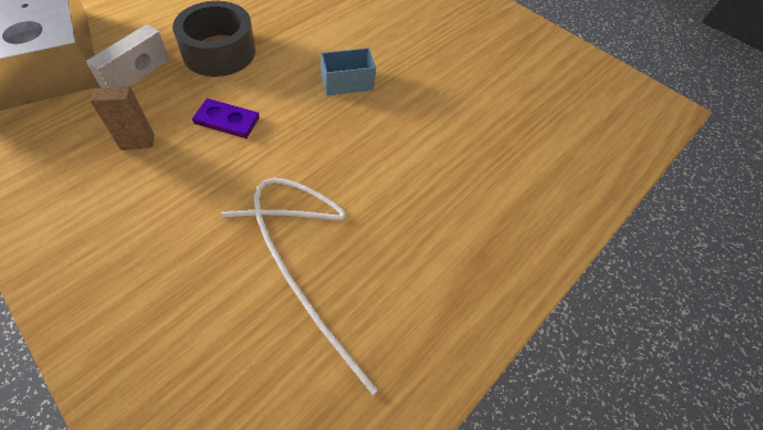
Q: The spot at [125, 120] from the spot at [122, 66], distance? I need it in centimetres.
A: 11.5cm
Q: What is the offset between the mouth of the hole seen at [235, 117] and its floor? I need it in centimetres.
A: 0.5cm
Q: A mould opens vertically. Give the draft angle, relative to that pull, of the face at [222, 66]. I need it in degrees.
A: 0 degrees
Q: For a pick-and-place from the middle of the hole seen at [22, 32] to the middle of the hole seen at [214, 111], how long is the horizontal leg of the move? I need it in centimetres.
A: 23.5cm
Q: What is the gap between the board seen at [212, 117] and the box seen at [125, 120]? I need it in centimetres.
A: 4.8cm
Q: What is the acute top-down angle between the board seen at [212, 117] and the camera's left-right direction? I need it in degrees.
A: 16 degrees
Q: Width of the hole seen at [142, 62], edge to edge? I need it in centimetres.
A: 2.4cm
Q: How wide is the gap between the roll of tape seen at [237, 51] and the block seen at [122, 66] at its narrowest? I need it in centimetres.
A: 1.7cm
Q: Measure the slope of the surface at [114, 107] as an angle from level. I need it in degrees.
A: 89 degrees
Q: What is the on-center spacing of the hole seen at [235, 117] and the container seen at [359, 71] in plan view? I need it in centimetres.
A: 16.0cm
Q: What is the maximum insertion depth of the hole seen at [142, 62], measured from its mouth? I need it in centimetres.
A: 1.4cm
